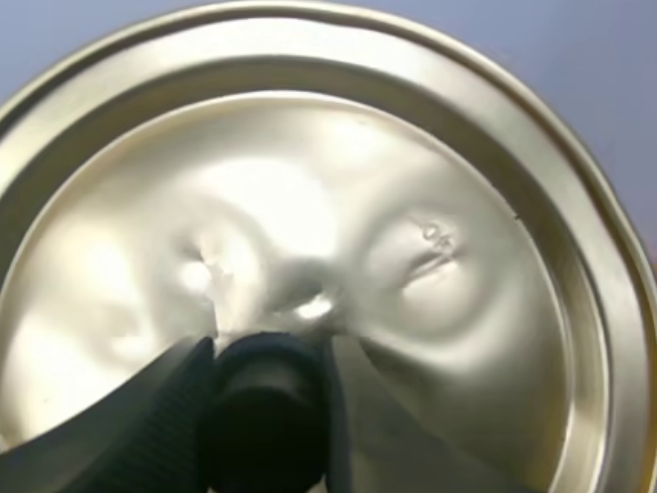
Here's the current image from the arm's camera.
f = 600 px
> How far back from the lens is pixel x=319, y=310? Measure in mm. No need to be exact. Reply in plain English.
About 139 mm from the camera.
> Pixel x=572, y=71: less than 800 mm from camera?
Yes
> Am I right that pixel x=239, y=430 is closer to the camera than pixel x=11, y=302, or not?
Yes
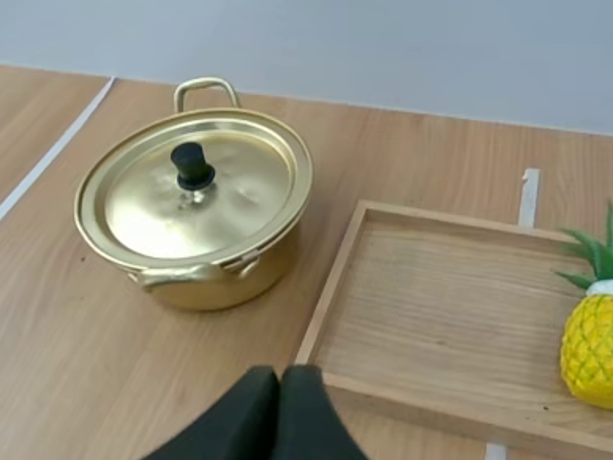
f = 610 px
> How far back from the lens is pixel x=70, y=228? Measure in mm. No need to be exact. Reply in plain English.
About 535 mm from the camera.
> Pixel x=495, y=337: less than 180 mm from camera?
No
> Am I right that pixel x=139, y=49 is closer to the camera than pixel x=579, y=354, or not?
No
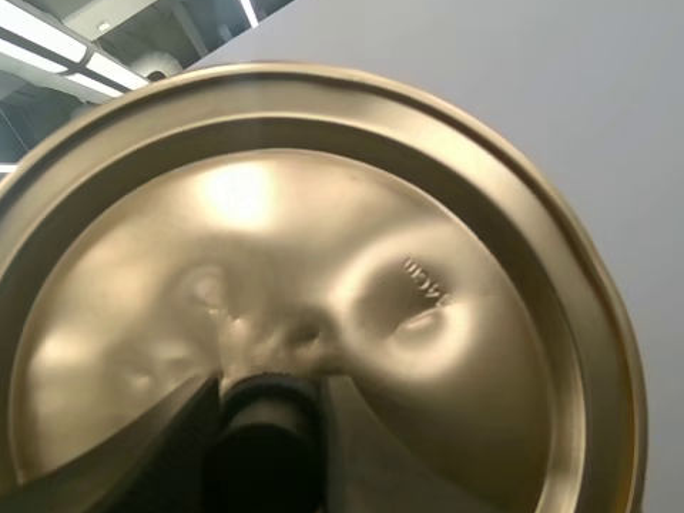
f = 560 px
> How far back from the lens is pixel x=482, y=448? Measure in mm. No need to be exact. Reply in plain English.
About 144 mm from the camera.
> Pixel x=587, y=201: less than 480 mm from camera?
Yes
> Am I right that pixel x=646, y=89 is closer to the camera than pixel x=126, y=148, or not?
No
